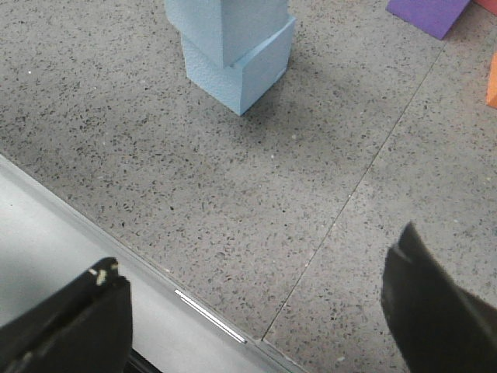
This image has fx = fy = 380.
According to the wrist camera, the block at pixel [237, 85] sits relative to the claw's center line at 1.4 inches up.
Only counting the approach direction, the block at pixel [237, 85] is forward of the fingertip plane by 7.3 inches.
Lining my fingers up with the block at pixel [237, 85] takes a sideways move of 0.4 inches left.
